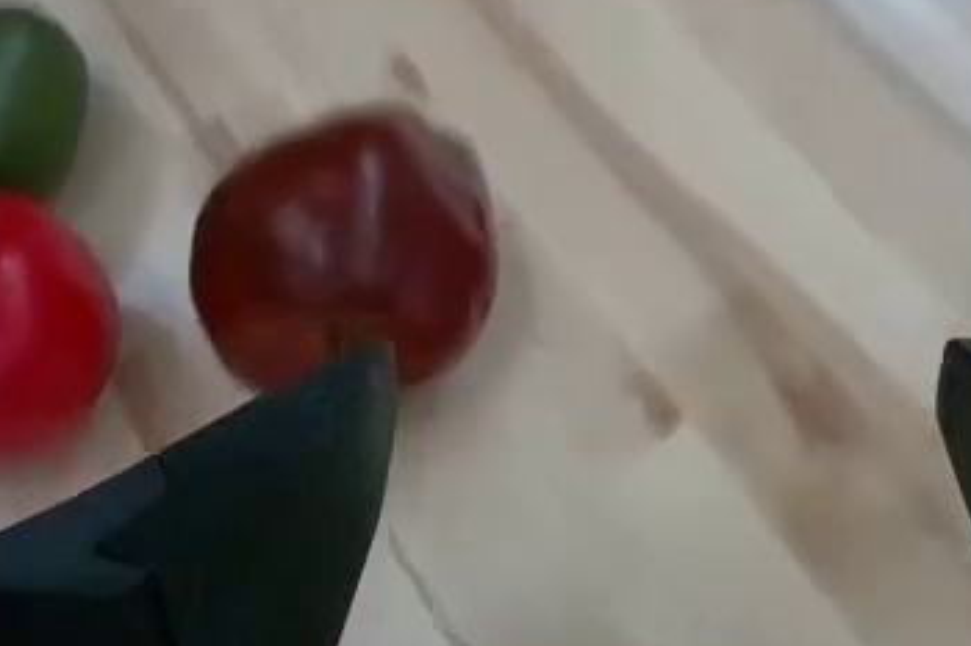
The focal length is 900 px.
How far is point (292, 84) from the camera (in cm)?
31.3
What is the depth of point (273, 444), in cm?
7.7
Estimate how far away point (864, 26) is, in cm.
33.4
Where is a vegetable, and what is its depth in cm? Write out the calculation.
Location: (342, 242)
Edge pixels: (193, 252), (496, 241)
Apparent size = √((496 − 193)² + (252 − 241)²) = 303 px
Actual size ≈ 7.3 cm
Distance = focal length × actual size / apparent size = 900 × 7.3 / 303 = 21.7 cm
